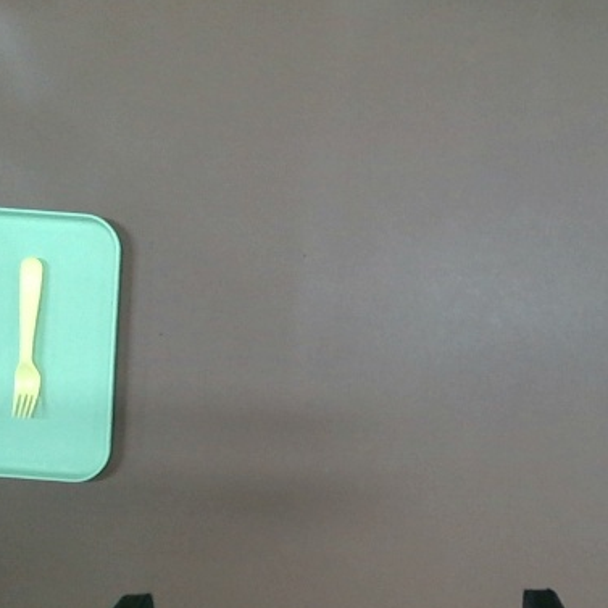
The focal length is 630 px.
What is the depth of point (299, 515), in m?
0.632
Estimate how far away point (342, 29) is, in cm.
60.9
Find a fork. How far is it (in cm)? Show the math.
Position in the image: (28, 339)
Opposite edges: (25, 417), (34, 257)
Size in pixels = sqrt((34 - 25)^2 + (417 - 257)^2) = 160 px
True size ≈ 15.9 cm
Distance = focal length * true size / size in pixels = 630 * 15.9 / 160 = 62.6 cm
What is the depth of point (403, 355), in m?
0.625
